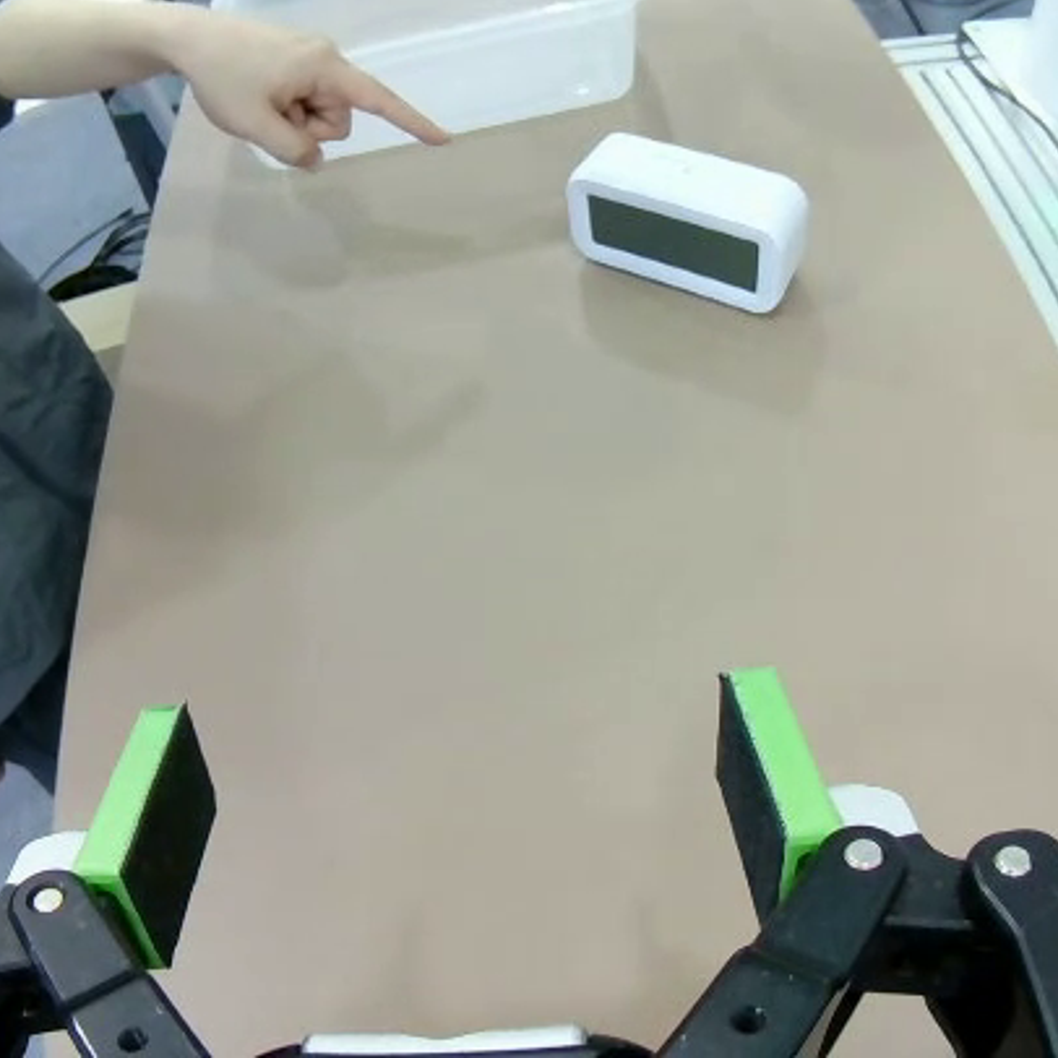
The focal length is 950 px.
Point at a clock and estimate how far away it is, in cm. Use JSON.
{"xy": [712, 225], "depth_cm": 50.1}
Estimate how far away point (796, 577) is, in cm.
44.8
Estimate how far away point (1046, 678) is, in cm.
38.5
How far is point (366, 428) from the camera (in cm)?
55.8
